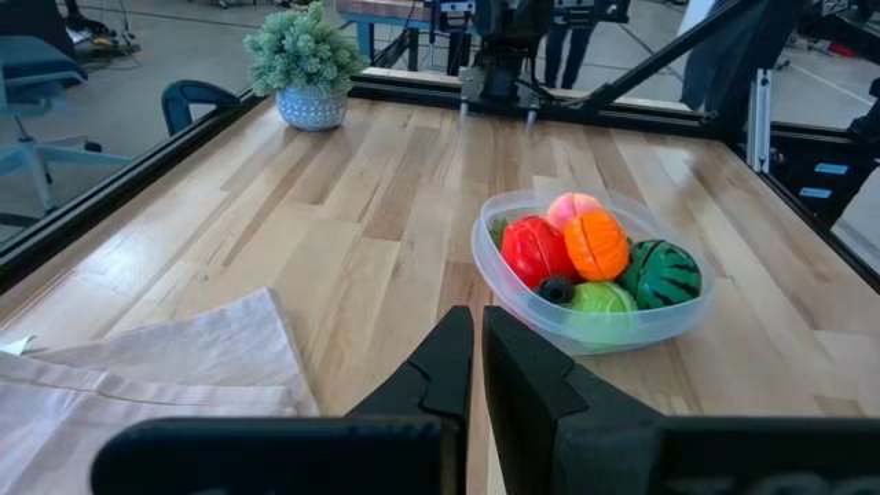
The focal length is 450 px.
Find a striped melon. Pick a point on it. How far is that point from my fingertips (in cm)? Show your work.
Where the fingertips would meet: at (485, 331), depth ≈ 11.0 cm
Striped melon: at (662, 279), depth ≈ 31.0 cm
Ahead = object depth - fingertip depth = 31.0 - 11.0 = 20.0 cm
Right of the fingertips ≈ 14.3 cm
Down from the fingertips ≈ -0.1 cm
Straight-line distance = √(ahead² + right² + down²) = √(20.0² + 14.3² + (-0.1)²) = 24.6 cm
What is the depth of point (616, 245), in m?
0.323
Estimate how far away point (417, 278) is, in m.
0.380
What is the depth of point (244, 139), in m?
0.574
